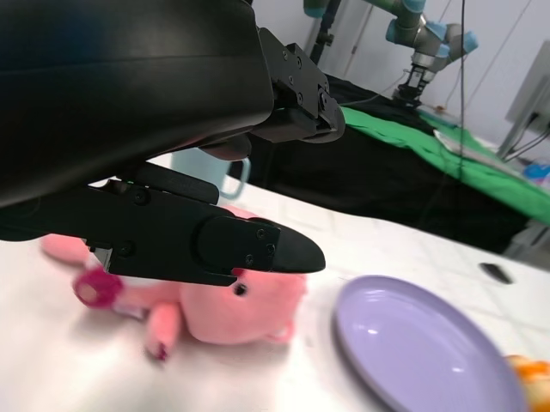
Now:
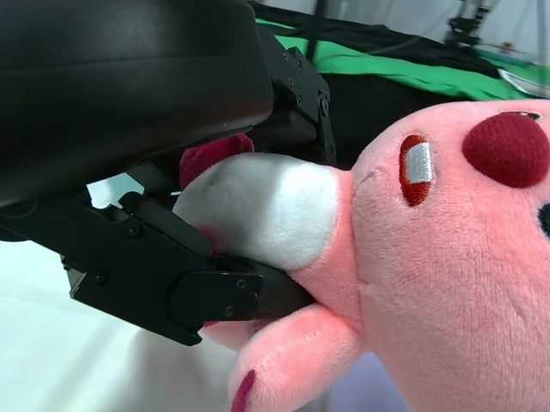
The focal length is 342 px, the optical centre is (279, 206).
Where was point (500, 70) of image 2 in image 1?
[434, 131]
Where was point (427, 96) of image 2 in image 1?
[383, 145]
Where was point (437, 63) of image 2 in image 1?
[390, 118]
